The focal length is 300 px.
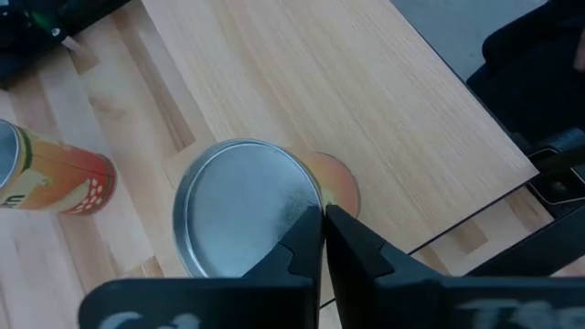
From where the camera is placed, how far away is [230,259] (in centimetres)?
12.5

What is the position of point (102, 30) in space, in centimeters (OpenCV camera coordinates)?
(-23.5, -16.7, 35.7)

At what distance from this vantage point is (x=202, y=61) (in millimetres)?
272

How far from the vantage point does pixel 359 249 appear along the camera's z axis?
2.82 inches

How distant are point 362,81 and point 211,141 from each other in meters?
0.158

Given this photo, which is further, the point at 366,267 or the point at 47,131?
the point at 47,131

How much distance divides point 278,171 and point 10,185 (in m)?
0.220

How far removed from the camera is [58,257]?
0.296m

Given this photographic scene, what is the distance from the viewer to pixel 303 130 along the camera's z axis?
241 mm

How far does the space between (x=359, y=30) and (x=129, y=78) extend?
10.16 inches

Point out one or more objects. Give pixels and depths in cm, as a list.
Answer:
- can [245, 217]: 12.6 cm

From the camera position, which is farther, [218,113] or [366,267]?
[218,113]

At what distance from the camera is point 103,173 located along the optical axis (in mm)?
294

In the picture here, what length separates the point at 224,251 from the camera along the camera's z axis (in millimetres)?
126

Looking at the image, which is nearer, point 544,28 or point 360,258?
point 360,258

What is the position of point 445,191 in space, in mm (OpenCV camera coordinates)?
(110, 18, 215)

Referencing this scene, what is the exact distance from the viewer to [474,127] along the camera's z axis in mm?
222

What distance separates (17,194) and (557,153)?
0.391 meters
